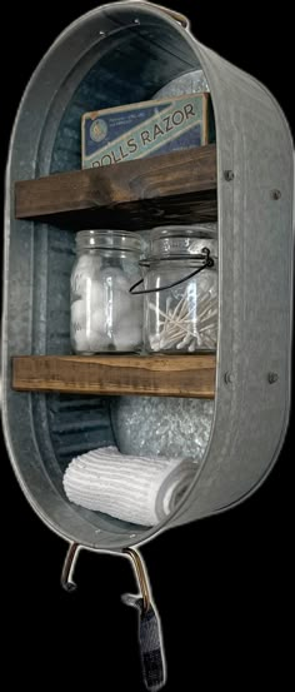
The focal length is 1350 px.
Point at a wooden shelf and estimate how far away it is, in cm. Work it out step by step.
Location: (118, 374)
Opposite edges: (13, 372), (213, 377)
Apparent size = √((213 − 13)² + (377 − 372)²) = 200 px
Physical size ≈ 26.7 cm
Depth = focal length × physical size / apparent size = 1350 × 26.7 / 200 = 180.2 cm
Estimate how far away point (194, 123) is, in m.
1.809
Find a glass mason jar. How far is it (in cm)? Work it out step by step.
Location: (181, 290)
Opposite edges: (178, 352), (184, 227)
Apparent size = √((184 − 178)² + (352 − 227)²) = 125 px
Physical size ≈ 16.9 cm
Depth = focal length × physical size / apparent size = 1350 × 16.9 / 125 = 182.5 cm
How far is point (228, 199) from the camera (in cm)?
167.9
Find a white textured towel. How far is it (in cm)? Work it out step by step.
Location: (128, 484)
Opposite edges: (64, 479), (185, 488)
Apparent size = √((185 − 64)² + (488 − 479)²) = 121 px
Physical size ≈ 16.5 cm
Depth = focal length × physical size / apparent size = 1350 × 16.5 / 121 = 184.1 cm
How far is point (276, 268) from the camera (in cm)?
179.1
